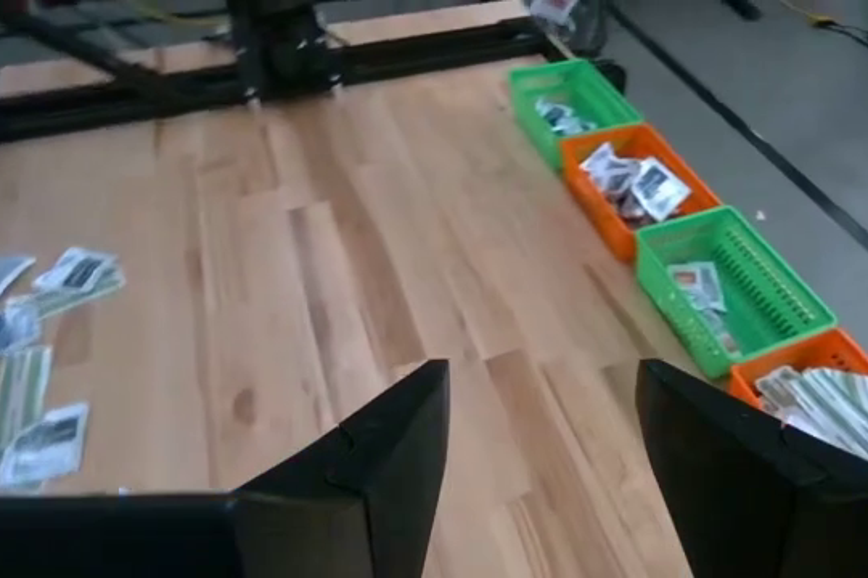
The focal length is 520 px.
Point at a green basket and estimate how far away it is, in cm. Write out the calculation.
Pixel: (778, 313)
Opposite edges: (671, 324), (773, 252)
Size in the image = sqrt((773 - 671)^2 + (324 - 252)^2) = 125 px
Actual size: about 11.8 cm
Depth = focal length * actual size / size in the image = 520 * 11.8 / 125 = 49.1 cm
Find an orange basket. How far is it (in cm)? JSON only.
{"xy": [830, 350], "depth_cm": 43.0}
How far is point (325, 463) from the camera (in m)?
0.064
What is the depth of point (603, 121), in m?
0.651
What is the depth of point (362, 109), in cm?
67.9
